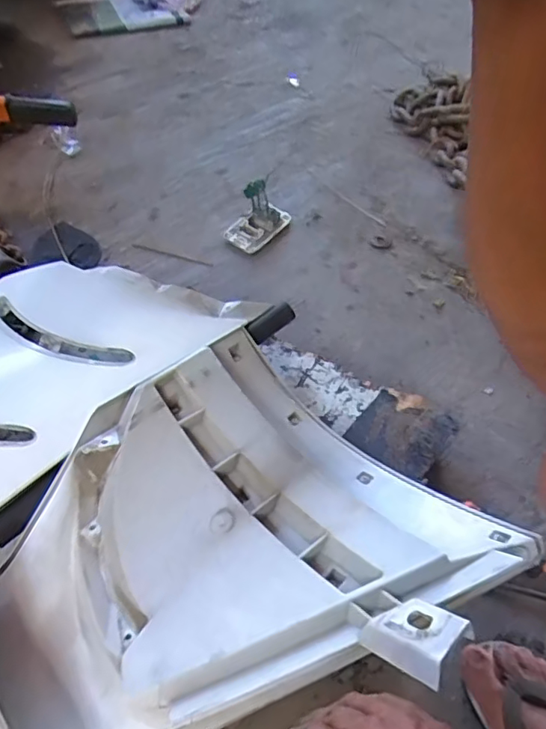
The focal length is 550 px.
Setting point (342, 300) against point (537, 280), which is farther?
point (342, 300)

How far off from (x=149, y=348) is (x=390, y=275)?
428 millimetres

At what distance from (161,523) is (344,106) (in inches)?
36.10

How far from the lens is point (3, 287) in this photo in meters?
0.65

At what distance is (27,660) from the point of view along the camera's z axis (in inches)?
18.37

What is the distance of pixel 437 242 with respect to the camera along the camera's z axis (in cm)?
87.5

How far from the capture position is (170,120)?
1.05 m

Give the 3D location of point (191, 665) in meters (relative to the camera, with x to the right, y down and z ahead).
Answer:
(-0.063, 0.229, 0.417)

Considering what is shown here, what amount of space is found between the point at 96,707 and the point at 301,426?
31.8 cm

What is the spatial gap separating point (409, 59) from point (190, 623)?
1.10 m

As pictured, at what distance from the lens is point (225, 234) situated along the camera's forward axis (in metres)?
0.87

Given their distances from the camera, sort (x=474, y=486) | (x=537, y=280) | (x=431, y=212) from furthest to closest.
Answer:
(x=431, y=212)
(x=474, y=486)
(x=537, y=280)

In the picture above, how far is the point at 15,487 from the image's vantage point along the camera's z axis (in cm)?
49.9

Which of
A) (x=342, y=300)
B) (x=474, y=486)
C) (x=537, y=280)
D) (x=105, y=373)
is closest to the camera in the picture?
(x=537, y=280)

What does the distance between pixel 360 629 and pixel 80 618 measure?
0.25 meters

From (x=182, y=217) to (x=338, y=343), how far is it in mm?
338

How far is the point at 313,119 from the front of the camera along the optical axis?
1.06 metres

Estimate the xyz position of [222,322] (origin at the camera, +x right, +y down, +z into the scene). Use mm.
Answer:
(-58, -48, 627)

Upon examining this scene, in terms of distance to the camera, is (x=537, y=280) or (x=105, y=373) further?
(x=105, y=373)

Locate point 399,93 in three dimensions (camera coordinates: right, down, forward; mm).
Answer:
(247, -532, 1079)

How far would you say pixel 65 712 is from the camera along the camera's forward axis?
1.499 feet

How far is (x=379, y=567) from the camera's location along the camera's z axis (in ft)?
1.48

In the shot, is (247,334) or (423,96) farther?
(423,96)
